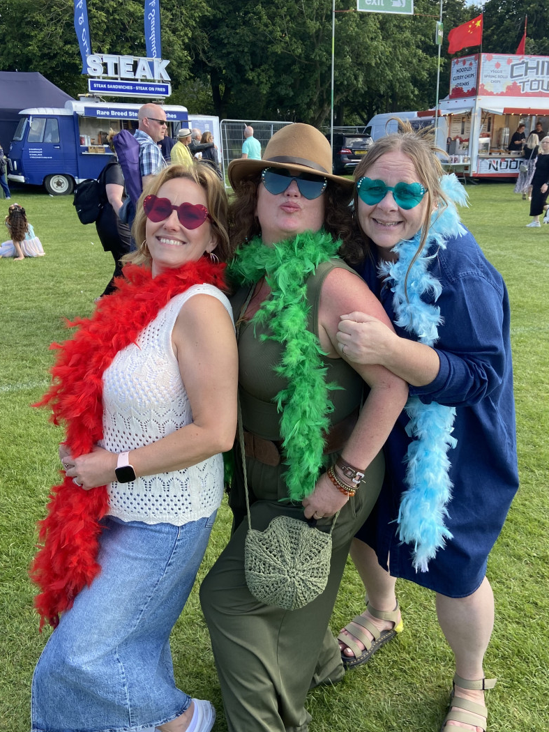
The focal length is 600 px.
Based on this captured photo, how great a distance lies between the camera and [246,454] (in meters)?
1.85

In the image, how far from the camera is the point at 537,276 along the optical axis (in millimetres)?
7757

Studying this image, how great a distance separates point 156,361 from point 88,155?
18.8m

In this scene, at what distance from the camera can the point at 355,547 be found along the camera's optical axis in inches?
90.4

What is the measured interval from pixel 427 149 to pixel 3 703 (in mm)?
2312

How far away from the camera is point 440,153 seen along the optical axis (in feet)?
5.85

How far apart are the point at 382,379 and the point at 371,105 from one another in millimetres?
37757

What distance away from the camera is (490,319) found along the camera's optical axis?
1.62m

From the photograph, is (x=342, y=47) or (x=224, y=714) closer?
(x=224, y=714)

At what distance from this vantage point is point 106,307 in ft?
6.11

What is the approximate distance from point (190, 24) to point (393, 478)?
30.5 m

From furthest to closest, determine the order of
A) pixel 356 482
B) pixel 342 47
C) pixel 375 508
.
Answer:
pixel 342 47 > pixel 375 508 > pixel 356 482

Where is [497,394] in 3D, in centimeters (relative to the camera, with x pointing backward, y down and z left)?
(-180, 9, -68)

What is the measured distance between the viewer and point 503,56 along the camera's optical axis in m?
19.1

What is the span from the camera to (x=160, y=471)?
1.65 m

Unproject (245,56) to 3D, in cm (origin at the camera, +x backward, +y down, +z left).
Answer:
(-2850, -1507, 140)

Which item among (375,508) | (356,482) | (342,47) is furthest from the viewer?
(342,47)

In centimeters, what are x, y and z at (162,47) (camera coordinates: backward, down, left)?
(-2608, -1417, 496)

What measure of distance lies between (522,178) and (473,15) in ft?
88.8

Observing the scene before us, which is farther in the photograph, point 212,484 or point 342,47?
point 342,47

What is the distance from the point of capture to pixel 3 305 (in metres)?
6.88

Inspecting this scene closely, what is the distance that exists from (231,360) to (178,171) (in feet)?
2.14

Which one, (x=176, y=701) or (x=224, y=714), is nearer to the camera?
(x=176, y=701)
